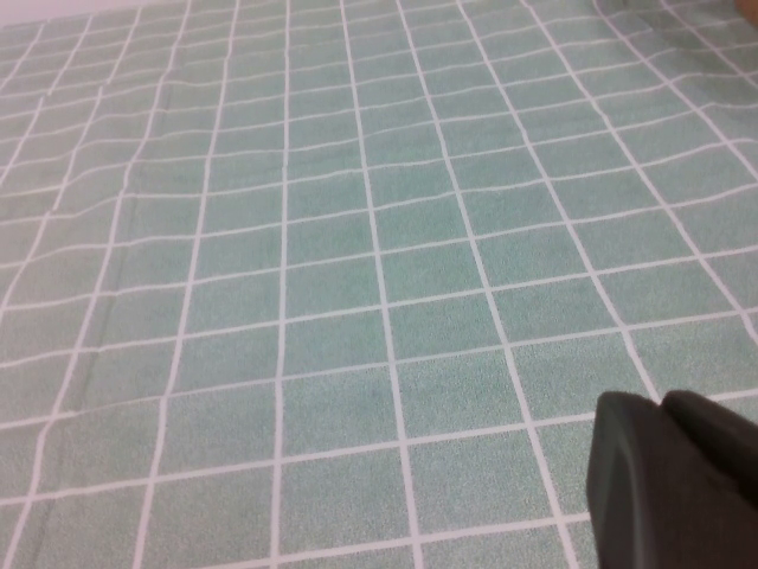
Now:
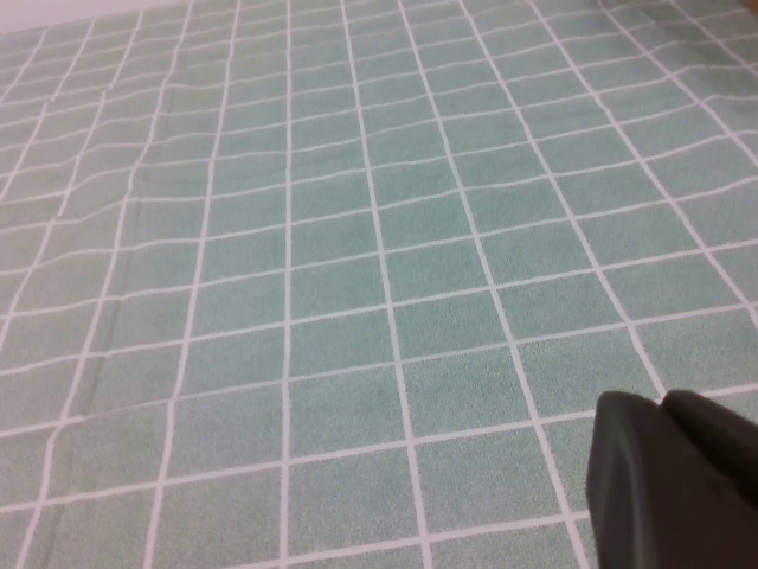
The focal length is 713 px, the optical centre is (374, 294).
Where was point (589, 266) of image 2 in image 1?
[584, 270]
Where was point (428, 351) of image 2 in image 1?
[422, 352]
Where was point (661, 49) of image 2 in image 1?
[658, 56]
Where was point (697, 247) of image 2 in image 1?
[691, 253]
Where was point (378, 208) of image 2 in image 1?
[374, 208]
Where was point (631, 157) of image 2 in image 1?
[627, 162]
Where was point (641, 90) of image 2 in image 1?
[638, 97]
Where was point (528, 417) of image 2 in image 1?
[521, 420]
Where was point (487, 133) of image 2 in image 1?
[484, 136]
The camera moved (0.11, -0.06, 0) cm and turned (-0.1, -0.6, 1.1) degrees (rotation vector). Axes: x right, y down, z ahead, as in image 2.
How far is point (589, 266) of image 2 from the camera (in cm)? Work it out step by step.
Same point in image 1: (584, 270)
Lens distortion: small
With the camera's turn undone = (584, 270) rotated by (0.1, 0.6, -1.1) degrees = (592, 265)
Disparity in x = 592 - 589 = 3 px, too small to triangulate
Depth ≈ 32.1 cm
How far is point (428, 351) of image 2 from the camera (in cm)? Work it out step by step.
Same point in image 1: (422, 352)
Lens distortion: small
With the camera's turn undone = (422, 352) rotated by (0.1, 0.6, -1.1) degrees = (431, 350)
Disparity in x = 431 - 428 = 3 px, too small to triangulate
Depth ≈ 30.0 cm
